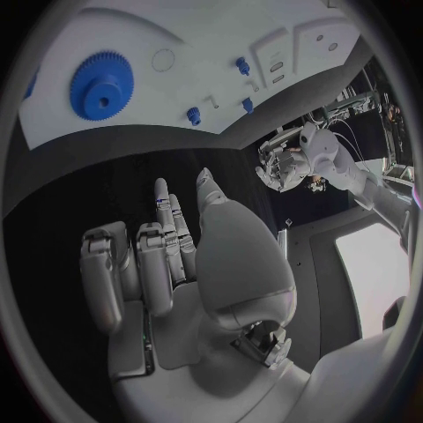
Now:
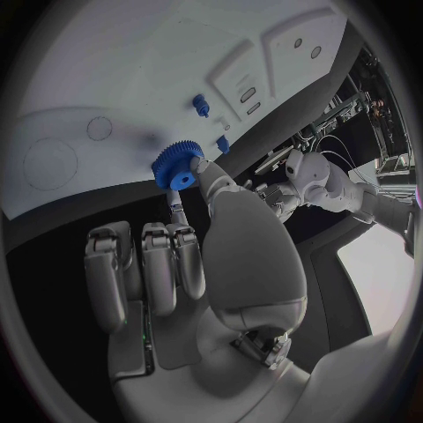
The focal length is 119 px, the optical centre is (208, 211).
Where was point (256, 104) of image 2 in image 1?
[281, 76]
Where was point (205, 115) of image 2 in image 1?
[246, 73]
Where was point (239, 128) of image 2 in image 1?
[263, 93]
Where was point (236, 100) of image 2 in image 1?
[267, 68]
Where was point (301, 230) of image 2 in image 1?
[304, 213]
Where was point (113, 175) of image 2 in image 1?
[154, 113]
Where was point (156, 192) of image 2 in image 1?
[179, 144]
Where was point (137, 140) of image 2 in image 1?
[186, 82]
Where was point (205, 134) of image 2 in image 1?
[236, 92]
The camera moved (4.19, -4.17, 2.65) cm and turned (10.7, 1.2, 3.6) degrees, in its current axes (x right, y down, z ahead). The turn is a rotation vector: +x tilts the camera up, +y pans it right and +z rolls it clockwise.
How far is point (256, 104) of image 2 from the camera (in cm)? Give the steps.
Match in image 1: (281, 76)
Lens distortion: too large to triangulate
Depth by eye ~ 14.5 cm
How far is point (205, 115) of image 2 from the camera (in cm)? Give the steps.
Match in image 1: (246, 73)
Lens distortion: too large to triangulate
Depth by eye ~ 10.9 cm
